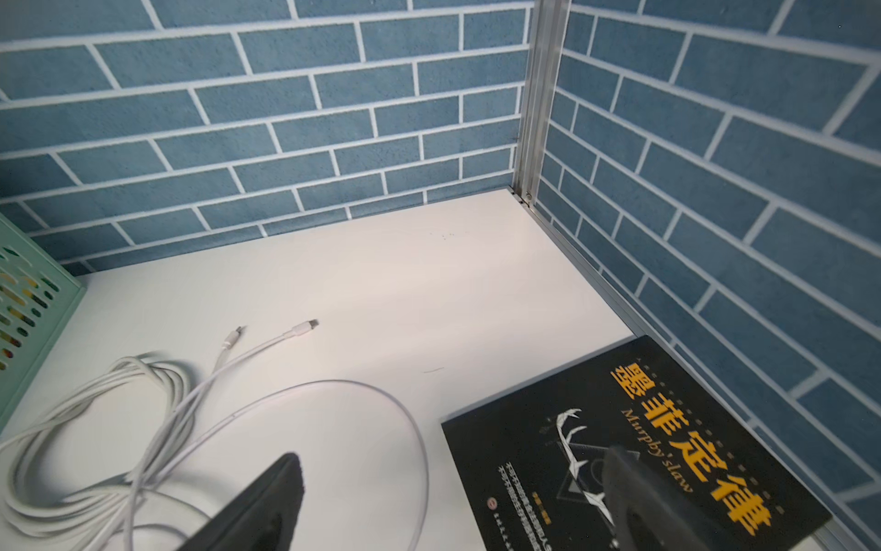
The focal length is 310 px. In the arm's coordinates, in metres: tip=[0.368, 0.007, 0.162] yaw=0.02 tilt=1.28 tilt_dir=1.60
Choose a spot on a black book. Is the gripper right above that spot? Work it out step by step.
Black book: at (620, 429)
Going straight down, the gripper lands: below the image
Error right in the image ≈ 0.129 m
Error up in the image ≈ 0.070 m
Image right, in the arm's axes = (cos(yaw), sin(yaw)) = (cos(0.02), sin(0.02)) = (1.000, 0.020)
Image up, in the arm's axes = (-sin(yaw), cos(yaw)) = (-0.020, 1.000)
Move = error right × image right + error up × image up = 0.129 × (1.000, 0.020) + 0.070 × (-0.020, 1.000) = (0.128, 0.073) m
Target = tip + move = (0.368, 0.007) + (0.128, 0.073) = (0.496, 0.080) m
Distance to move = √(0.128² + 0.073²) = 0.147 m
Lined up (within 0.02 m)? 0.147 ≥ 0.02, so no
